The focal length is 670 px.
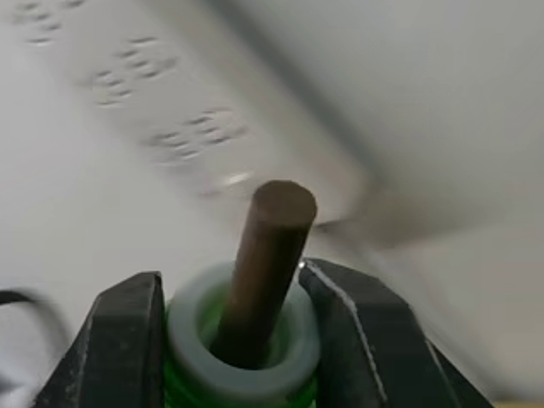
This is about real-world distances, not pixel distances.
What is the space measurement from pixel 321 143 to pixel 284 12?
56 millimetres

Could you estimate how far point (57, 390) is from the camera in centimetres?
6.9

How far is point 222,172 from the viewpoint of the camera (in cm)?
32.8

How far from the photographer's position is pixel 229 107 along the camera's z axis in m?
0.291

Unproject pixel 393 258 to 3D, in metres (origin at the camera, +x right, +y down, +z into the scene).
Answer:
(0.064, 0.029, 0.375)

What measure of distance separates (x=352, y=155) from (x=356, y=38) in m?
0.064

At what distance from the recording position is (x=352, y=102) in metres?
0.299

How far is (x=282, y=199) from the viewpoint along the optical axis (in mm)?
74

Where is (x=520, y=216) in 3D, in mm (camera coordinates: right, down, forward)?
(108, 6, 312)

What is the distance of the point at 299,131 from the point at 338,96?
0.026 m

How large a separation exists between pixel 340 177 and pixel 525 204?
0.260ft

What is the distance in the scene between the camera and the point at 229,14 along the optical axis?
0.899 feet

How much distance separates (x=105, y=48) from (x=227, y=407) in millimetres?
236

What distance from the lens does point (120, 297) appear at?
0.083 m

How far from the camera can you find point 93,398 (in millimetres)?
66

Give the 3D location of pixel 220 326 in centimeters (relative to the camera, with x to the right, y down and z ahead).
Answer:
(-0.7, 1.6, 8.7)

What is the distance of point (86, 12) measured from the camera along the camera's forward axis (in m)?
0.276

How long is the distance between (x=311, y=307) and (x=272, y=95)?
0.657ft
